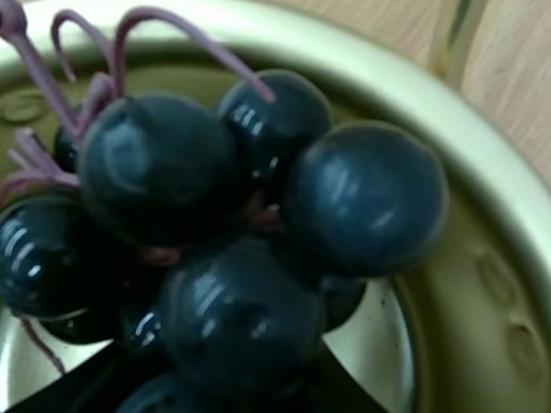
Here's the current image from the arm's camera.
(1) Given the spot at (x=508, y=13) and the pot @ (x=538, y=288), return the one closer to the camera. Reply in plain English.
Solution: The pot @ (x=538, y=288) is closer to the camera.
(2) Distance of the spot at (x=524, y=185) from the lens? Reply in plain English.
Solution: It's about 8.9 cm away.
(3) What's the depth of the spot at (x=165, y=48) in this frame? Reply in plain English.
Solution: Depth: 9.9 cm.
